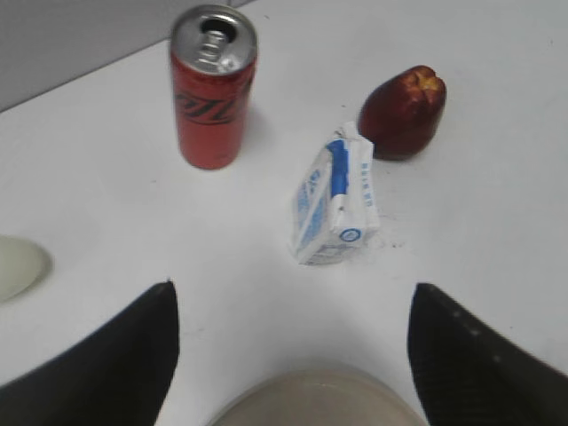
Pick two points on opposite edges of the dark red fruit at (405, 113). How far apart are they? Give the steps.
Real span ≈ 6.8 cm
Opposite edges: (384, 82), (426, 145)
Span in the image = √((426 − 384)² + (145 − 82)²) = 76 px
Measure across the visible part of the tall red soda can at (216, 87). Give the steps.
Real span ≈ 5.3 cm
Opposite edges: (172, 87), (251, 87)
Span in the image = 251 − 172 = 79 px
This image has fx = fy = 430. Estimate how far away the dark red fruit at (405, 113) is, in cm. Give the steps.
Distance = focal length × real span ÷ span in the image = 430 × 6.8 ÷ 76 = 38.5 cm
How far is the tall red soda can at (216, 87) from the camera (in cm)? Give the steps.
Distance = focal length × real span ÷ span in the image = 430 × 5.3 ÷ 79 = 28.8 cm
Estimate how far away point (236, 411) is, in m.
0.304
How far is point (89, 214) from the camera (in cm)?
35.3
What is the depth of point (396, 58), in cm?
48.3
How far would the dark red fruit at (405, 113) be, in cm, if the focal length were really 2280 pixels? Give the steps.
Distance = focal length × real span ÷ span in the image = 2280 × 6.8 ÷ 76 = 204.0 cm
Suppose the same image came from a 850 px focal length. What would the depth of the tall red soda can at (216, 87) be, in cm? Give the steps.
Distance = focal length × real span ÷ span in the image = 850 × 5.3 ÷ 79 = 57.0 cm
